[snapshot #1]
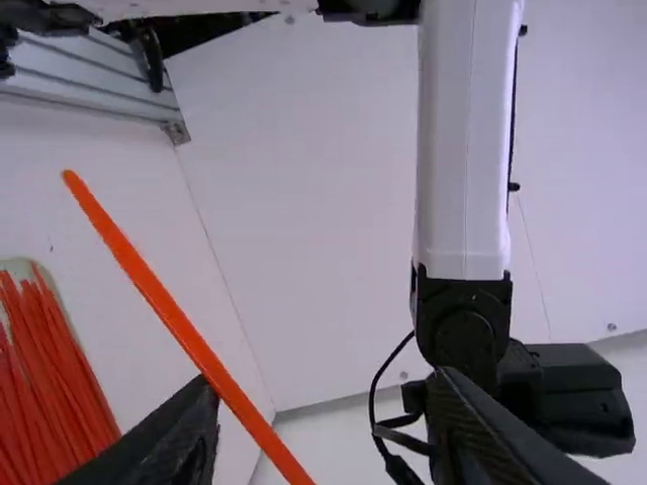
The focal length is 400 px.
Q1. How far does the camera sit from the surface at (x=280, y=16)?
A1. Approximately 700 mm.

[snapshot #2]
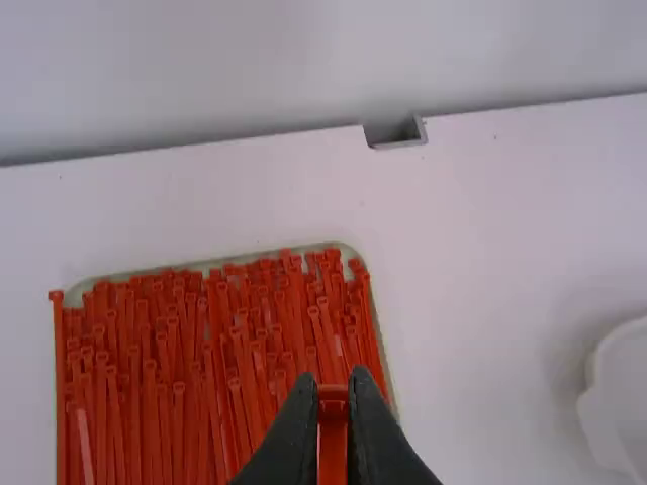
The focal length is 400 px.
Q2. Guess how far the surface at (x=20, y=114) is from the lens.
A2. Approximately 328 mm.

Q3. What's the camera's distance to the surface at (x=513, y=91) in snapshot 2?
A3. Approximately 447 mm.

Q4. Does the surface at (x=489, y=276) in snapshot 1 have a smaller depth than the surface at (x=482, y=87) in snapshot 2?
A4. Yes.

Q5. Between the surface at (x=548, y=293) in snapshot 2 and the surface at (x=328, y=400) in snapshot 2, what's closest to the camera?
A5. The surface at (x=328, y=400) in snapshot 2.

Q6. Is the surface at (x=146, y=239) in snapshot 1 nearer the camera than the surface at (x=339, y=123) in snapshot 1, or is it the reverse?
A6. The surface at (x=146, y=239) in snapshot 1.

